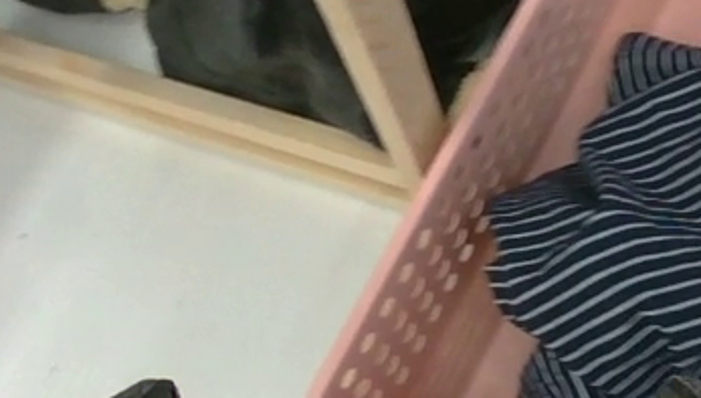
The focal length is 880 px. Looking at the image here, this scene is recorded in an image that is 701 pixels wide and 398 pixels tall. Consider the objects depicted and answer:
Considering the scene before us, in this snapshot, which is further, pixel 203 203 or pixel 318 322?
pixel 203 203

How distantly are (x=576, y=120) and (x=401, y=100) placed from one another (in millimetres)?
133

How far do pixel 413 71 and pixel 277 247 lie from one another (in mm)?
150

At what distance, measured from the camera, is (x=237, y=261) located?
42.8 cm

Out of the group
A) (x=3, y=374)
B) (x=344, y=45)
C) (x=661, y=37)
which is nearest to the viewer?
(x=344, y=45)

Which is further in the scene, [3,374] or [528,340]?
[3,374]

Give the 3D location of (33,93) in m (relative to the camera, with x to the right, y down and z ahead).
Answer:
(-0.172, -0.056, 0.503)

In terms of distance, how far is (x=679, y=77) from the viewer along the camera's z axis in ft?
1.150

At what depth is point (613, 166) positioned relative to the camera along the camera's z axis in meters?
0.329

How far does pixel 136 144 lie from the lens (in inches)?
18.66

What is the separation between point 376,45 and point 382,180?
11.4 centimetres

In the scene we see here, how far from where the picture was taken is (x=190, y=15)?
15.75 inches

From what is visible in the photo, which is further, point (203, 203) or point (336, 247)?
point (203, 203)

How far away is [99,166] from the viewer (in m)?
0.474

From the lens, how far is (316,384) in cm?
30.1

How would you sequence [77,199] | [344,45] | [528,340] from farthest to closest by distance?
[77,199] > [528,340] > [344,45]

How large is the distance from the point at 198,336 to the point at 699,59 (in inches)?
10.12

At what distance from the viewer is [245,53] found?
36.6 centimetres

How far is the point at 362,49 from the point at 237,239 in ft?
0.600

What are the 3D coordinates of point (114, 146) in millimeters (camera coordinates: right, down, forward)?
(-123, -26, 477)

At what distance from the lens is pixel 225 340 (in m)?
0.411

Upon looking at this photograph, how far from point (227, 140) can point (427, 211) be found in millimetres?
147

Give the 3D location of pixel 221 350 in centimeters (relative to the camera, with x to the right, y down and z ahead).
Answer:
(-6.0, 7.1, 41.0)
